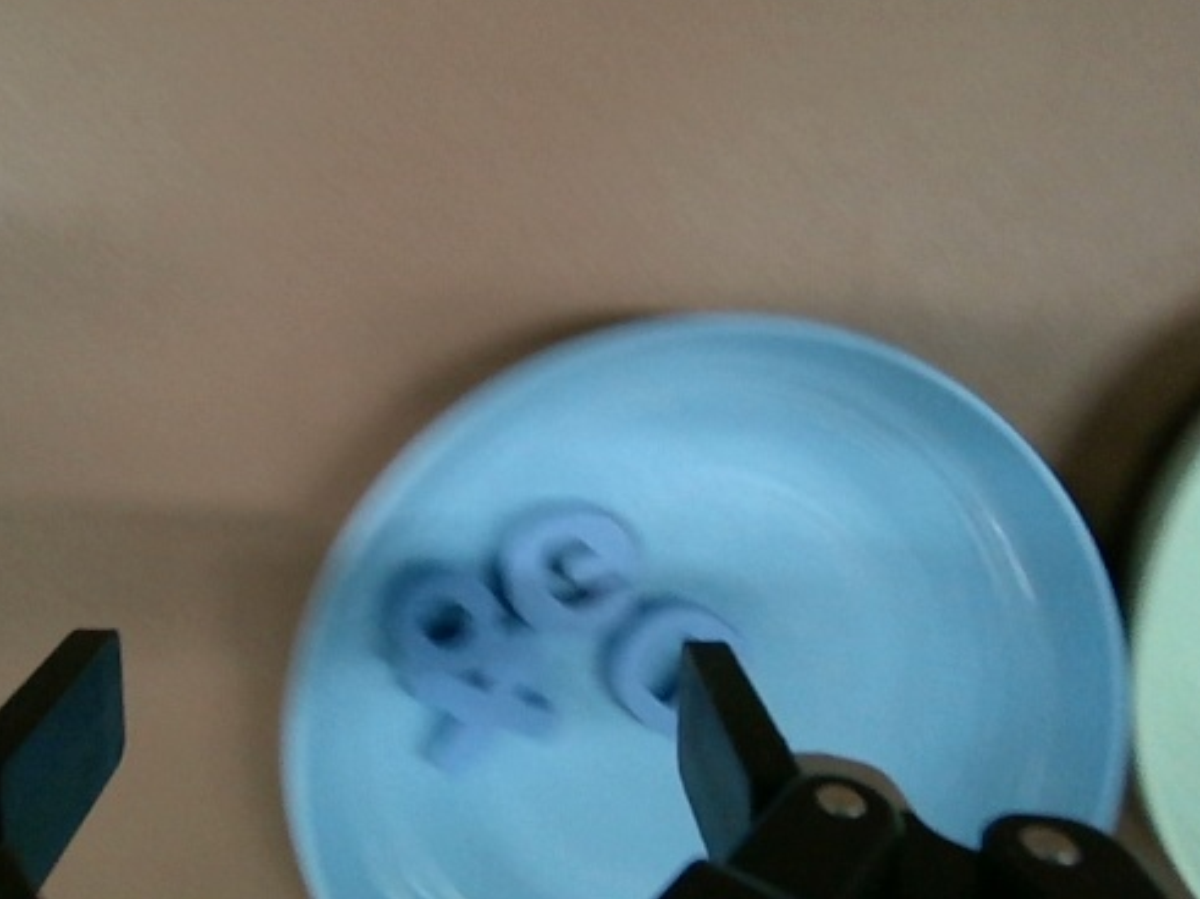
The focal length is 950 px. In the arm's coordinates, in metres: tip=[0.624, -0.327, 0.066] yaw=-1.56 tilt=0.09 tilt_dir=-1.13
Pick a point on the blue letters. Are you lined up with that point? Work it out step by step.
Blue letters: pixel (519, 592)
Going straight down, the gripper lands at: (398, 580)
Offset right in the image: about 0.029 m
Offset up in the image: about -0.005 m
Image right, in the arm's axes = (cos(yaw), sin(yaw)) = (cos(-1.56), sin(-1.56)) = (0.011, -1.000)
Image up, in the arm's axes = (-sin(yaw), cos(yaw)) = (1.000, 0.011)
Move = offset right * image right + offset up * image up = 0.029 * (0.011, -1.000) + (-0.005) * (1.000, 0.011) = (-0.005, -0.029) m
New position = tip + move = (0.624, -0.327) + (-0.005, -0.029) = (0.619, -0.356) m
Distance to move = sqrt((-0.005)^2 + (-0.029)^2) = 0.029 m
Lined up (within 0.02 m)? 0.029 >= 0.02, so no
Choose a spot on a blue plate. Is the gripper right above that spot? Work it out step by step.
Blue plate: pixel (944, 536)
Going straight down, the gripper lands at: (398, 580)
Offset right in the image: about 0.134 m
Offset up in the image: about 0.005 m
Image right, in the arm's axes = (cos(yaw), sin(yaw)) = (cos(-1.56), sin(-1.56)) = (0.011, -1.000)
Image up, in the arm's axes = (-sin(yaw), cos(yaw)) = (1.000, 0.011)
Move = offset right * image right + offset up * image up = 0.134 * (0.011, -1.000) + 0.005 * (1.000, 0.011) = (0.006, -0.134) m
New position = tip + move = (0.624, -0.327) + (0.006, -0.134) = (0.630, -0.461) m
Distance to move = sqrt(0.006^2 + (-0.134)^2) = 0.134 m
Lined up (within 0.02 m)? 0.134 >= 0.02, so no
